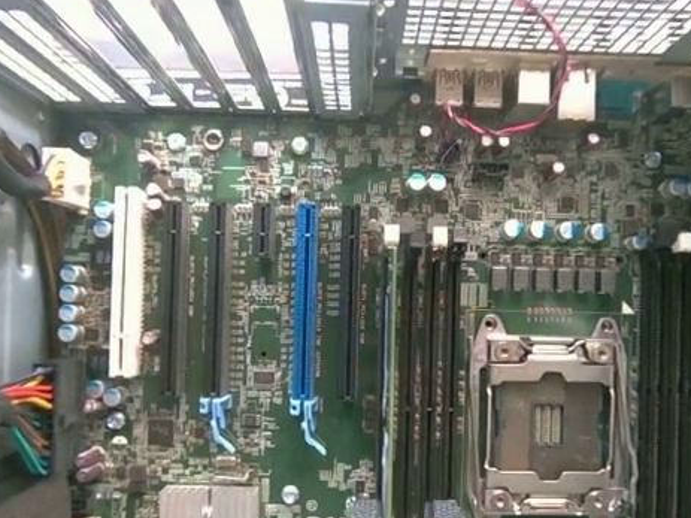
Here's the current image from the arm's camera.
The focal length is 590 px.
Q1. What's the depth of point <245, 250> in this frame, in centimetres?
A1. 28.7 cm

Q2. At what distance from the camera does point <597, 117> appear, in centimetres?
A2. 28.7 cm

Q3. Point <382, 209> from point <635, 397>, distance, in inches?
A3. 6.1 in

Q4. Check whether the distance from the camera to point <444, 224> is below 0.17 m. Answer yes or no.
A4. no

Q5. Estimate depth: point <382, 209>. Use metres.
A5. 0.287 m

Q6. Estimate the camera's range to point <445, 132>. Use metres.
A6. 0.288 m

